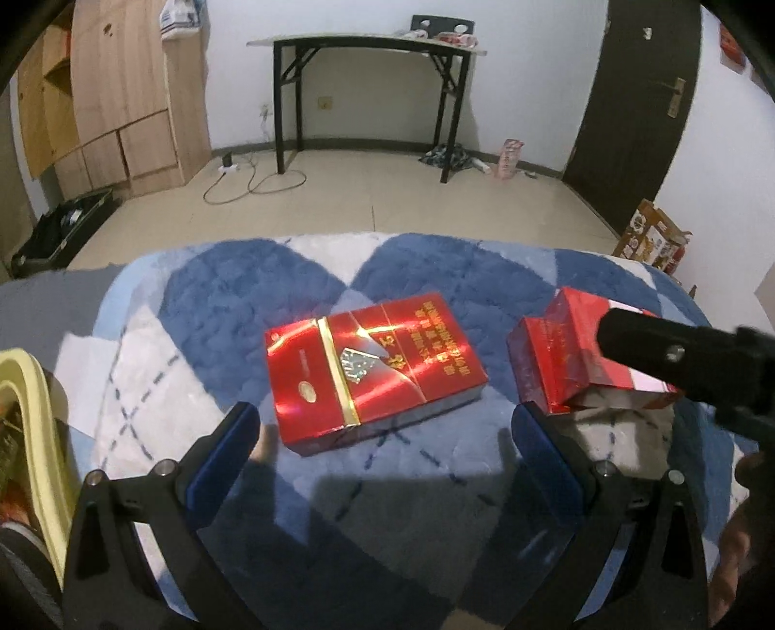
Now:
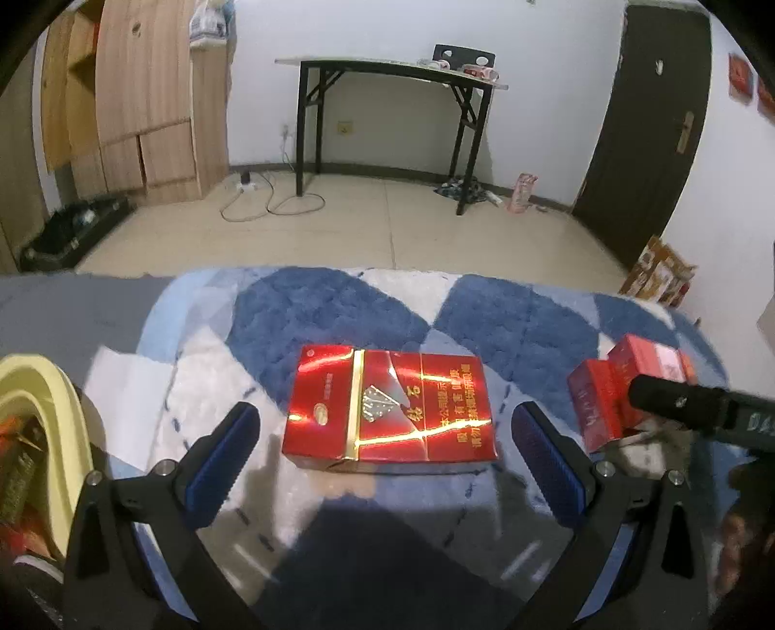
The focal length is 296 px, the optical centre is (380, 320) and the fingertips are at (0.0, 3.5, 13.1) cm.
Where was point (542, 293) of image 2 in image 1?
[489, 248]
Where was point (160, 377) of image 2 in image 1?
[108, 354]
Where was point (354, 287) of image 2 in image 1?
[278, 254]
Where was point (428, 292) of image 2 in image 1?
[352, 252]
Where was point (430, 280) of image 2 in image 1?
[357, 241]
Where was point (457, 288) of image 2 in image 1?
[385, 246]
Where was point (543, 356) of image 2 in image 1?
[479, 315]
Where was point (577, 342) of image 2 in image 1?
[525, 300]
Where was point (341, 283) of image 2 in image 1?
[267, 251]
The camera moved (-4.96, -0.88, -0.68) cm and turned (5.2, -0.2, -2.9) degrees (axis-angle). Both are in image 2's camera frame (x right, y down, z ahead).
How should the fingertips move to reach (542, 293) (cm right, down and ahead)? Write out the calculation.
Match in image 1: (489, 248)
Lens distortion: too large to triangulate
Depth by eye ≈ 21.6 cm
Right of the camera ≈ 13.3 cm
Down from the camera ≈ -2.2 cm
Offset = (right, down, depth) - fingertips = (13.3, -2.2, 21.6) - (0.0, 3.5, 13.1) = (13.3, -5.7, 8.5) cm
Between the fingers? no
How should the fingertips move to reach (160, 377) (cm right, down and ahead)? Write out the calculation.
Match in image 1: (108, 354)
Lens distortion: too large to triangulate
Depth by eye ≈ 13.8 cm
Right of the camera ≈ -13.1 cm
Down from the camera ≈ 3.4 cm
Offset = (right, down, depth) - fingertips = (-13.1, 3.4, 13.8) - (0.0, 3.5, 13.1) = (-13.1, -0.1, 0.7) cm
Between the fingers? no
